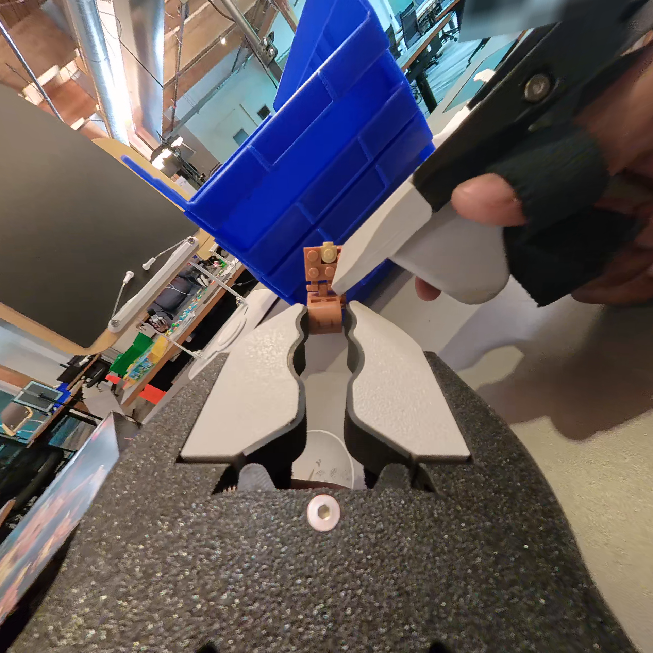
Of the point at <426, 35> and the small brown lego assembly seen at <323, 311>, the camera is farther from the point at <426, 35>.
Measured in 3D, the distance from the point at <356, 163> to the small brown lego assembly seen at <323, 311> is 171 millimetres.
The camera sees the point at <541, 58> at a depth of 71 millimetres.
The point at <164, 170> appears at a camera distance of 1448 millimetres.
